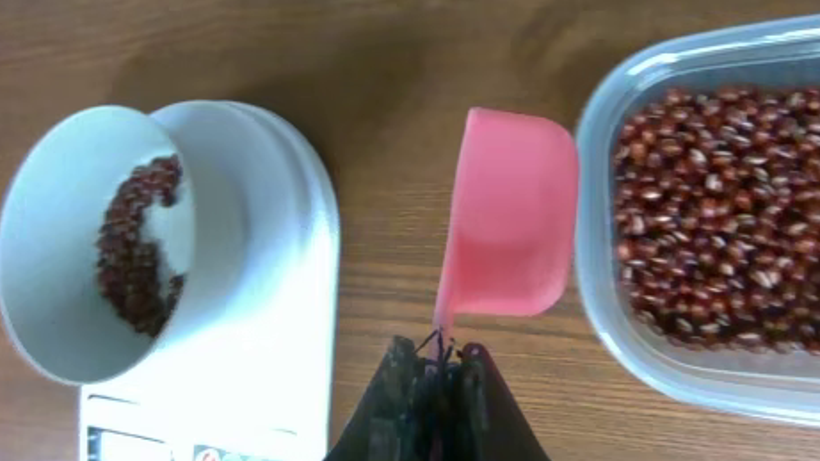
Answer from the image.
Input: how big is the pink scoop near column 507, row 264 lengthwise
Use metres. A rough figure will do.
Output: 0.04
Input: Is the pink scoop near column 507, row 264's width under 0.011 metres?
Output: no
